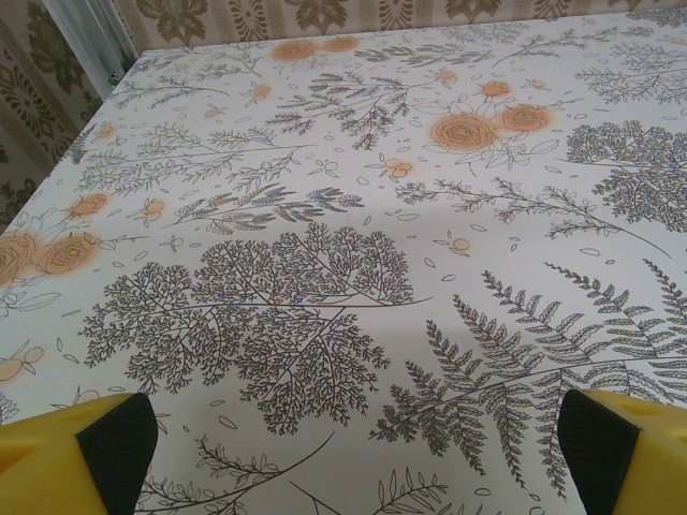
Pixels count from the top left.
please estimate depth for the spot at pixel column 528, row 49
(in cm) 32.0
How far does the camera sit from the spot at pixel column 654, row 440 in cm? 6.6
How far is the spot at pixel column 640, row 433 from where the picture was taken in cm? 6.9
